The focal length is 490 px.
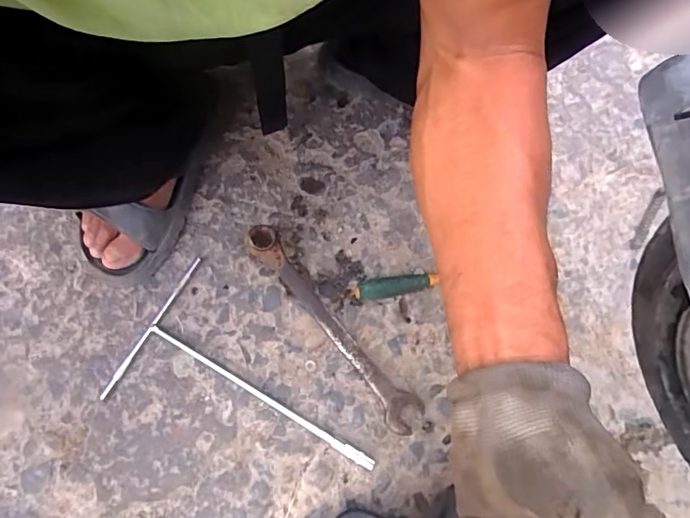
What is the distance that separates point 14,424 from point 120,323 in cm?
14.8

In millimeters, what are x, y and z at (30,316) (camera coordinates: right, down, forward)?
(-357, 65, 529)

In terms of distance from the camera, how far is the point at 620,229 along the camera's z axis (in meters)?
0.63

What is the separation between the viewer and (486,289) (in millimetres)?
290

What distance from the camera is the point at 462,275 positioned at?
304 mm

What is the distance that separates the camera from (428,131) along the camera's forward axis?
34.4 cm

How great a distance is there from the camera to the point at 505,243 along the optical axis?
297 millimetres

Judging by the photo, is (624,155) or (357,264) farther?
(624,155)

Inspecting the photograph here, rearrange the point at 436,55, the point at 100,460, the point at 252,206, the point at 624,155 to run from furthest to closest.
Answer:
the point at 624,155 > the point at 252,206 > the point at 100,460 > the point at 436,55

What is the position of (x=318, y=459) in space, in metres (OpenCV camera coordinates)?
(-0.028, 0.209, 0.510)

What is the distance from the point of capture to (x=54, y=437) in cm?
49.5

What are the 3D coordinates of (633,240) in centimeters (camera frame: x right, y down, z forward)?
(34.5, -2.2, 61.8)

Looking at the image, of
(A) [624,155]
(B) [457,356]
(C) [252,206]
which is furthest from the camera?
(A) [624,155]

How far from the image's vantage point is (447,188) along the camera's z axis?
32.4 cm

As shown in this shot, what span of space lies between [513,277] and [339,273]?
1.000ft

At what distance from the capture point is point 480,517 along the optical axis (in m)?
0.27

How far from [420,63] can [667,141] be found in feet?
0.58

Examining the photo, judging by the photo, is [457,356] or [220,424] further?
[220,424]

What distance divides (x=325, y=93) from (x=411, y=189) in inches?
6.93

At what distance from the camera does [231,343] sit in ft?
1.77

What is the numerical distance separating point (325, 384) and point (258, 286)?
0.441ft

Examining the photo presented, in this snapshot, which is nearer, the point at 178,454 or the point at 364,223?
the point at 178,454

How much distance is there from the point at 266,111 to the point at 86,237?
9.71 inches
